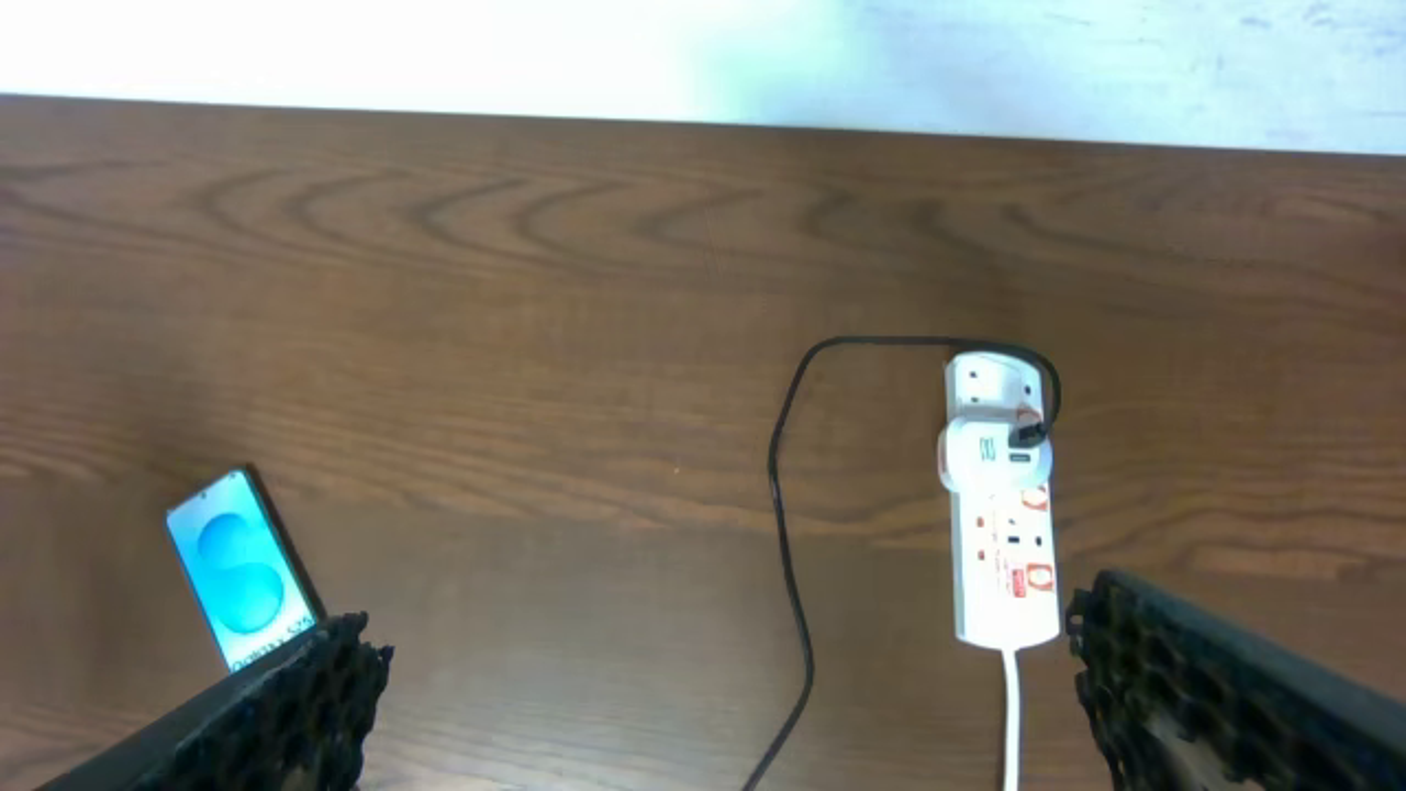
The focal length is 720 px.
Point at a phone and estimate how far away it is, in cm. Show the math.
Pixel: (247, 574)
Edges: (193, 590), (290, 543)
Size in pixels = √((290 - 193)² + (590 - 543)²) = 108 px
Actual size ≈ 7.6 cm
Distance = focal length × actual size / size in pixels = 720 × 7.6 / 108 = 50.7 cm
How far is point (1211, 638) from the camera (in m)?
0.068
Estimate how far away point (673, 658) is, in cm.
49.6
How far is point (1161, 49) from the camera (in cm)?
51.0
